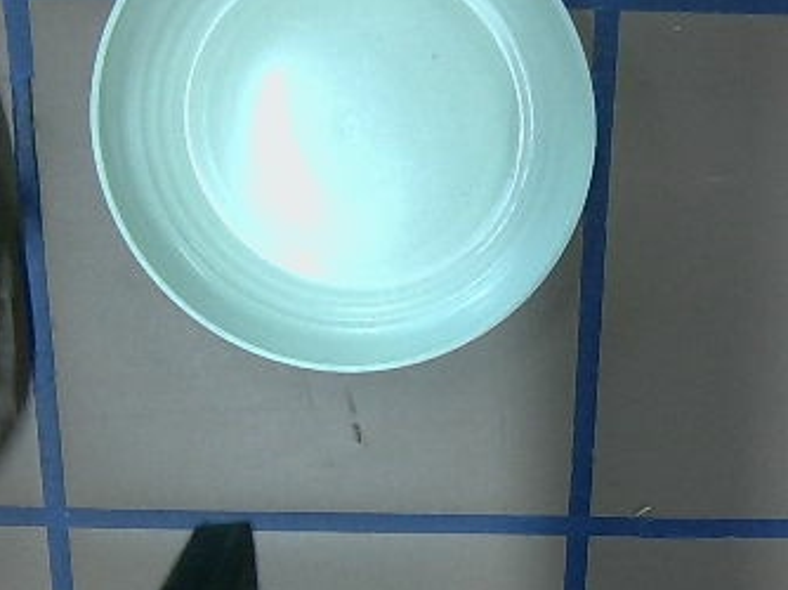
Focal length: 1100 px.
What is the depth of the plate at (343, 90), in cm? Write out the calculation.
True size ~ 19.6 cm
Edge pixels: (93, 119), (593, 119)
Apparent size = 593 - 93 = 500 px
Depth = focal length * true size / apparent size = 1100 * 19.6 / 500 = 43.1 cm
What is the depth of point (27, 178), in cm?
46.0
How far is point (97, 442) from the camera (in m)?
0.493
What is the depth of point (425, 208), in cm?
46.0
